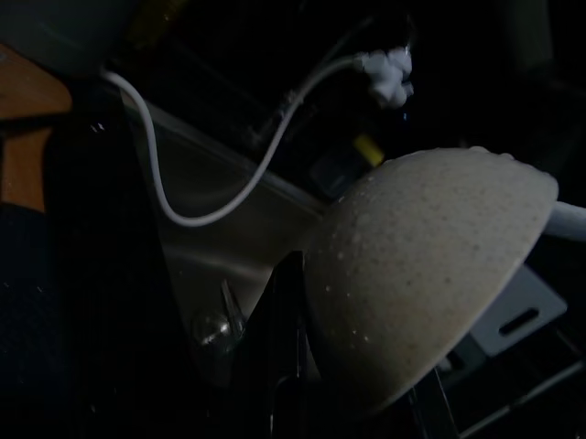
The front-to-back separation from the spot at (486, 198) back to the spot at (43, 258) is 0.109 m.
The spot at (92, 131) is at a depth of 0.289 m.
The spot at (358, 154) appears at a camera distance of 0.768 m.
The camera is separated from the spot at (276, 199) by 0.669 m.
